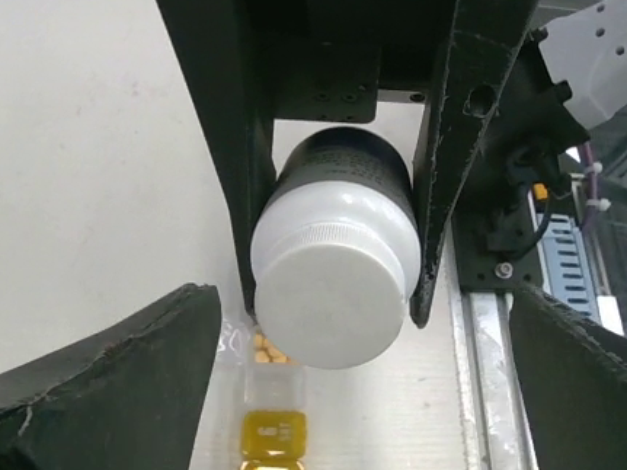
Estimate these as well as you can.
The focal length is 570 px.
fingertips to the white bottle along approach axis	0.6cm
sideways move to the white bottle	left 0.6cm
